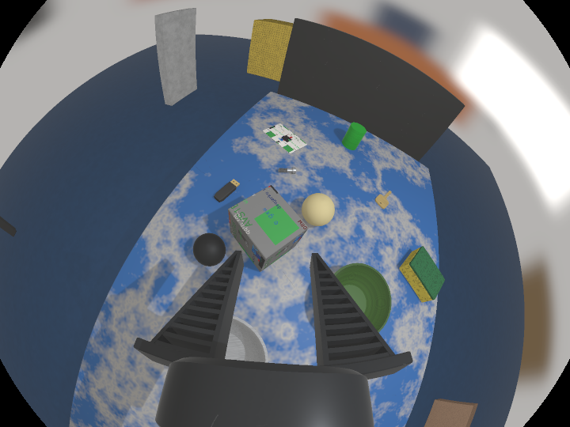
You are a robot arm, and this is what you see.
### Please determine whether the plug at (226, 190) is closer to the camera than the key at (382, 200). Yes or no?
yes

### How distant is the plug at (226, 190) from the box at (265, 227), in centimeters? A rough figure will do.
around 12 centimeters

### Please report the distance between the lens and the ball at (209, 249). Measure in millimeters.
around 218 millimeters

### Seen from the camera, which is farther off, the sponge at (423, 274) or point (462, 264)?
point (462, 264)

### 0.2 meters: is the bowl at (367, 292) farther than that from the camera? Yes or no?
yes

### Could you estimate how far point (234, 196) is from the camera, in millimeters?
around 308 millimeters

